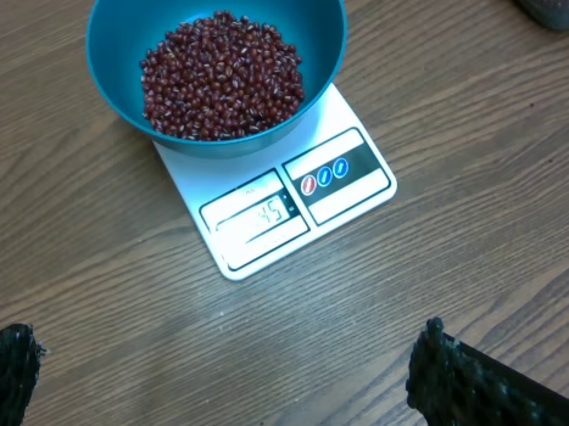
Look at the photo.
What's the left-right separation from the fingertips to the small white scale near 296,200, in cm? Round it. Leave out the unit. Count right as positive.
+5
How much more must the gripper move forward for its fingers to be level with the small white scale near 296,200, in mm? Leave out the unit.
204
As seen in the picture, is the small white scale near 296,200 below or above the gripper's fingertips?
above
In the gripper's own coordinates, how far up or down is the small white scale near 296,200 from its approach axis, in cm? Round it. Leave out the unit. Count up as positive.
-6
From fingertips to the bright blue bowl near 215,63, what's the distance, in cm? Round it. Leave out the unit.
25
